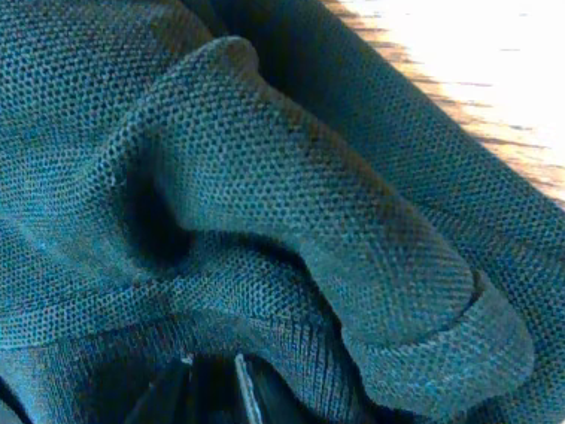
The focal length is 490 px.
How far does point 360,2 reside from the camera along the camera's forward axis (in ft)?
0.313

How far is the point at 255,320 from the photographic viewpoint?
8.2 centimetres

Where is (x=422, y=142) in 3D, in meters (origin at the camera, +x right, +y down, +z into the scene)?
(0.025, -0.012, 0.090)

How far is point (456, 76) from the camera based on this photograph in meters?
0.089

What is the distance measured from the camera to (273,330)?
0.266 ft

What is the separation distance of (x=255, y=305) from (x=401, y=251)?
2.6 centimetres

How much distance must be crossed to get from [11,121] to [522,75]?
0.083m

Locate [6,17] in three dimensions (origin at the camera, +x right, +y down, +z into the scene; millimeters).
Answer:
(-42, -30, 68)

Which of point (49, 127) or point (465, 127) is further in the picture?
point (465, 127)

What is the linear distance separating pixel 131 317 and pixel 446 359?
0.052 m

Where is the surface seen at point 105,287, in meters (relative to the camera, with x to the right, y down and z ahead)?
(-0.032, 0.013, 0.083)

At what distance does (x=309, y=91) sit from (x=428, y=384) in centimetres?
5.7

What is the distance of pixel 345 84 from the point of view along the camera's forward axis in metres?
0.095

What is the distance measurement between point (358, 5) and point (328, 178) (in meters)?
0.046

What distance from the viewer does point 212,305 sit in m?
0.084

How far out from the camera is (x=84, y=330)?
85 millimetres

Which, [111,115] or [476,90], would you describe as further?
[476,90]

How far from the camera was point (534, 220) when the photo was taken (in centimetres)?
8.4

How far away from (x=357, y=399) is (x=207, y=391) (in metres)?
0.027

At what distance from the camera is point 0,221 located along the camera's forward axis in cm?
8.0
